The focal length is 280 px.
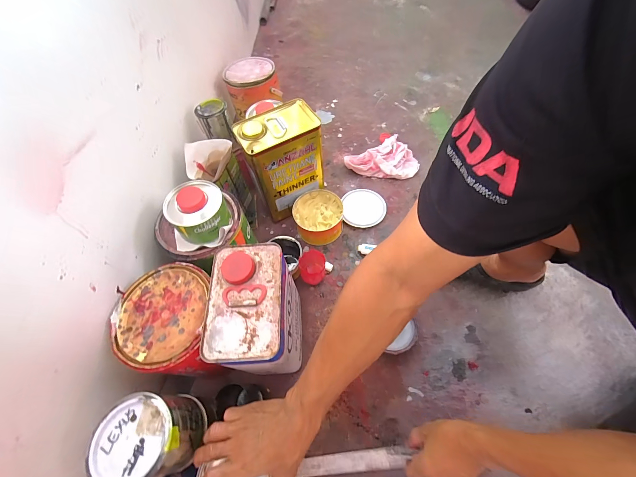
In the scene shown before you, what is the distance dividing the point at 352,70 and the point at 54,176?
1.050 metres

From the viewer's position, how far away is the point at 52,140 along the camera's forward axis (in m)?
0.362

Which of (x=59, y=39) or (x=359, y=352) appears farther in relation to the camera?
(x=59, y=39)

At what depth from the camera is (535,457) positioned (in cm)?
32.4

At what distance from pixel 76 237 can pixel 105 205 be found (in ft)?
0.250

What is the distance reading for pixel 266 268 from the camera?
1.356 feet

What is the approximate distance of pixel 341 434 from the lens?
507 mm

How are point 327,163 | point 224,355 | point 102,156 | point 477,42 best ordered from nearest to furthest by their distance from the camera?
1. point 224,355
2. point 102,156
3. point 327,163
4. point 477,42

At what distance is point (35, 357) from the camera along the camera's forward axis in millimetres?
342

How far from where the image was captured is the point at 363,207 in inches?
28.74

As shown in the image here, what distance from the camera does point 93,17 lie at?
97.0 centimetres

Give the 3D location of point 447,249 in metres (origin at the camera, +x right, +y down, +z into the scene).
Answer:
(0.103, 0.008, 0.220)

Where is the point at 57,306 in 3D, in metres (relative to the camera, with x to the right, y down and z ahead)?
(-0.344, 0.089, 0.365)

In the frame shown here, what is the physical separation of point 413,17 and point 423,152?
0.873m

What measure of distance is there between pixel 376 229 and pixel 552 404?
0.479 meters

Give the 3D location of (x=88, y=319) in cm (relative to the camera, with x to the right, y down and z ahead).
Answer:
(-33.5, 11.7, 40.3)

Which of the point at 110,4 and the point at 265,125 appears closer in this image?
the point at 265,125

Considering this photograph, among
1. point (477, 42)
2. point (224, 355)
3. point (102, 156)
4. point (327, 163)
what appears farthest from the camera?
point (477, 42)

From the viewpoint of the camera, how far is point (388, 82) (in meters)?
1.020

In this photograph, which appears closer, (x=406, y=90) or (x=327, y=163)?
(x=327, y=163)

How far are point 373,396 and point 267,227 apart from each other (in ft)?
1.539

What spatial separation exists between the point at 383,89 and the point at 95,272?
3.345ft

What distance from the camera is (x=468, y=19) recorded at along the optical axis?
4.244 feet
